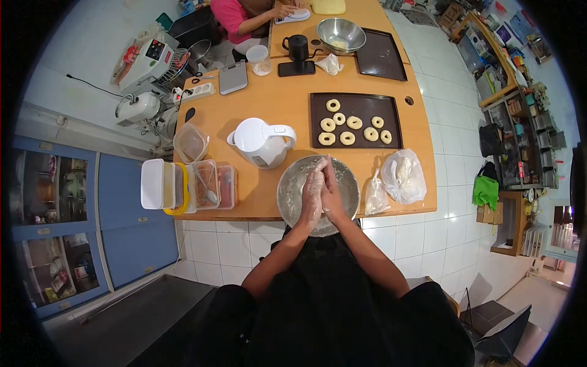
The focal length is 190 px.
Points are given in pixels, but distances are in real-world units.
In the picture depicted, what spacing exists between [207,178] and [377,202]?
62.9cm

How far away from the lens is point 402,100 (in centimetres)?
66.5

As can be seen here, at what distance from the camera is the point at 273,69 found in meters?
0.708

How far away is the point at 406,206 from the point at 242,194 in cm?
66.1

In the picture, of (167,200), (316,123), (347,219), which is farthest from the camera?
(316,123)

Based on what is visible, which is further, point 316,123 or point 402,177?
point 316,123

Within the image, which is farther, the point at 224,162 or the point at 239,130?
the point at 224,162

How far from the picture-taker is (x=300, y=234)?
42.5cm

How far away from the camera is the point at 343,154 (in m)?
0.692

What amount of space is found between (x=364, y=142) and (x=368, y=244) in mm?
431

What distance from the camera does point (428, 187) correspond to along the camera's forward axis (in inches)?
25.64

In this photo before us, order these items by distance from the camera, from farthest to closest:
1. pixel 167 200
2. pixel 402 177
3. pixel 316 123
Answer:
pixel 316 123, pixel 402 177, pixel 167 200

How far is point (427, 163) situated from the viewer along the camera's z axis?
2.135 ft

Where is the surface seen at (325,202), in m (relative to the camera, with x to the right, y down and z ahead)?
(0.065, 0.028, 0.422)

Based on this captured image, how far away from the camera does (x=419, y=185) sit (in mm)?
621

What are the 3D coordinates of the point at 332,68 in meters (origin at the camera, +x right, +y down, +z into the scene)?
(0.147, -0.512, 0.660)

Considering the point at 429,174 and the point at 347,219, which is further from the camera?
the point at 429,174

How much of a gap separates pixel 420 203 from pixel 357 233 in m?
0.452

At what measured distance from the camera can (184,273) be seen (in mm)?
1445

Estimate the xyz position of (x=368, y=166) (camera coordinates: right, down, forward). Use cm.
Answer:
(27.4, -9.1, 68.4)

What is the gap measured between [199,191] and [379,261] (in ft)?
2.031

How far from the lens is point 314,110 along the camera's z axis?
2.272 feet

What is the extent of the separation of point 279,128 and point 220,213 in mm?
425
